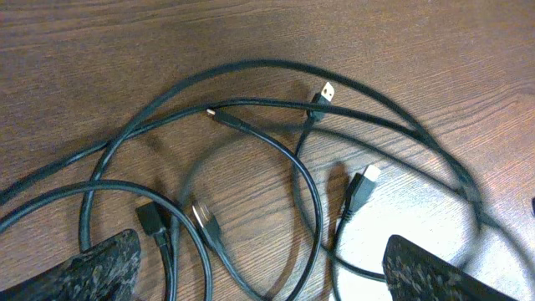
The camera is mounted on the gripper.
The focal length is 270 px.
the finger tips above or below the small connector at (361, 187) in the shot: Below.
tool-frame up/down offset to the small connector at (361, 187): Down: 6cm.
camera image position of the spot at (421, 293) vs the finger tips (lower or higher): Lower.
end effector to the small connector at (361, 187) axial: 12cm.
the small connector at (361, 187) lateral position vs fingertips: Right: 8cm.
